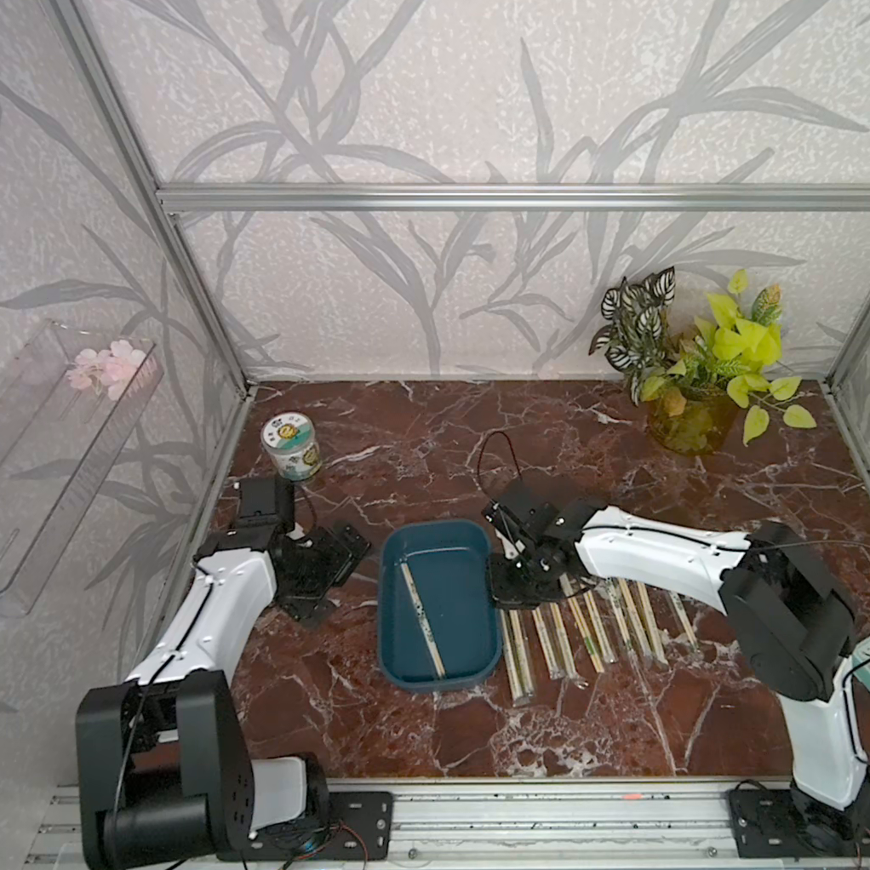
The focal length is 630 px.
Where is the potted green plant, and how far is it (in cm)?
(689, 386), 98.8 cm
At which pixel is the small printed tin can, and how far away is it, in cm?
(289, 437), 103.5 cm
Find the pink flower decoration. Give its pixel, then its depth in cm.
(114, 367), 77.3 cm
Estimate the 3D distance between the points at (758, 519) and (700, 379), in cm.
25.6
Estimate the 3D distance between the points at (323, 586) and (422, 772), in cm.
26.9
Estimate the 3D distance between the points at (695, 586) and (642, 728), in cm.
36.6
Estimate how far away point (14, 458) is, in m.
0.72
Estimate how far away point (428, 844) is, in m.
0.74
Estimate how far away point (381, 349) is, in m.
1.22
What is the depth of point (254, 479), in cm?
71.3
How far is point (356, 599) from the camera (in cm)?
94.3
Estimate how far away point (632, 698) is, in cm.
85.0
